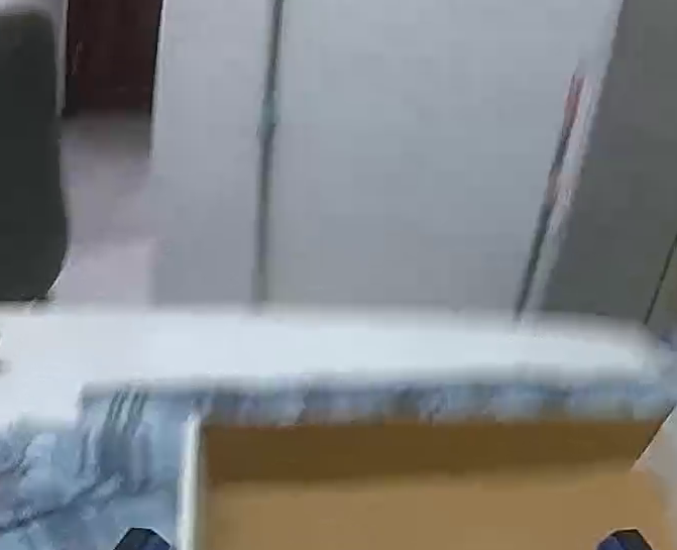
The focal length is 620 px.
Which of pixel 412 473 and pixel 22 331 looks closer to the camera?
pixel 412 473

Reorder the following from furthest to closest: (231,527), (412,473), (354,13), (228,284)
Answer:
(228,284) > (354,13) > (412,473) > (231,527)

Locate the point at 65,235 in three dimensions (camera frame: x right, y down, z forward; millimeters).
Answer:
(-519, -88, 1101)

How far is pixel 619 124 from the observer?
3.843 feet

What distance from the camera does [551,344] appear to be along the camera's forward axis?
0.421m

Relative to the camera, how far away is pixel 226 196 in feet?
4.435

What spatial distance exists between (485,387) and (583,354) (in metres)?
0.107

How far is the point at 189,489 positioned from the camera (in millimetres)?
200

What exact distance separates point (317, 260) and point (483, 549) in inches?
47.56

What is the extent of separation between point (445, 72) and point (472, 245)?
1.362 ft

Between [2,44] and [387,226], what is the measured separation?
90.9 cm

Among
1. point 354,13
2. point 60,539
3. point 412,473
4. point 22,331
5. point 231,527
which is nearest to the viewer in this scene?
point 60,539

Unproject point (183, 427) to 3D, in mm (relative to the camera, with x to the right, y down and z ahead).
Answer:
(-75, 71, 283)

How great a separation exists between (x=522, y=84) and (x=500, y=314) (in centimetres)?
57.6

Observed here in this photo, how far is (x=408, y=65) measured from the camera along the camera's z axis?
124.7cm

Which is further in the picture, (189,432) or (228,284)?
(228,284)

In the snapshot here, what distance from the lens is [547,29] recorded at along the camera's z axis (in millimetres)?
1215

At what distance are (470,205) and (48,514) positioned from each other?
1.276 meters

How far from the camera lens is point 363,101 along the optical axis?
1277 millimetres

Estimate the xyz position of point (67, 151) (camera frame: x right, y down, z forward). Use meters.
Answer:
(-1.539, -0.738, 3.257)

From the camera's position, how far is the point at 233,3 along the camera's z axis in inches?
46.20

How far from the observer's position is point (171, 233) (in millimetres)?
1379

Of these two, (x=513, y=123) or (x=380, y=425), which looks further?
(x=513, y=123)
